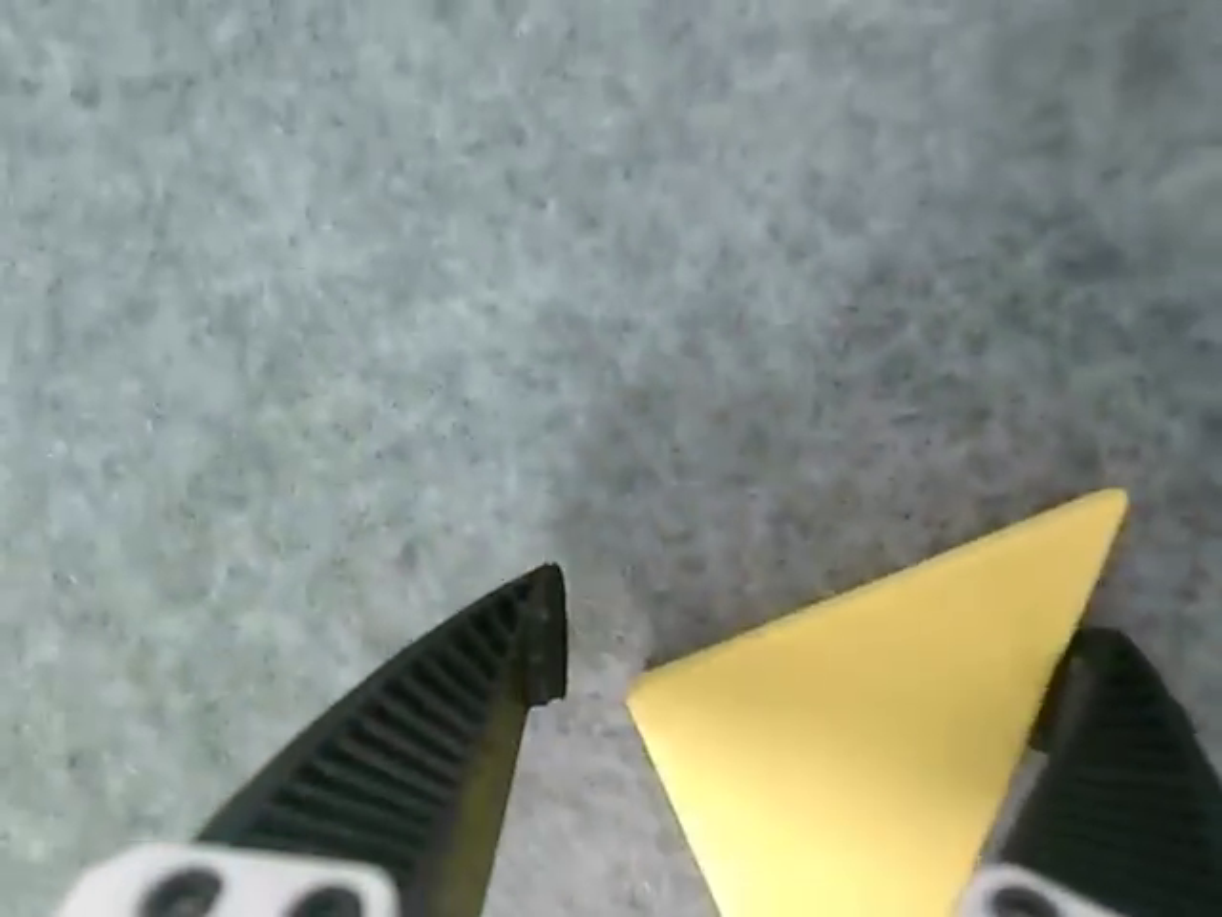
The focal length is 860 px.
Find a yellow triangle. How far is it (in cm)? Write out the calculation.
Location: (837, 746)
Edge pixels: (870, 584), (977, 850)
Apparent span = √((977 - 870)² + (850 - 584)²) = 287 px
Physical span ≈ 3.6 cm
Distance from the camera = focal length × physical span / apparent span = 860 × 3.6 / 287 = 10.8 cm
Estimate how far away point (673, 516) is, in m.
0.123
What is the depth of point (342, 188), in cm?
13.2
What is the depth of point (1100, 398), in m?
0.109
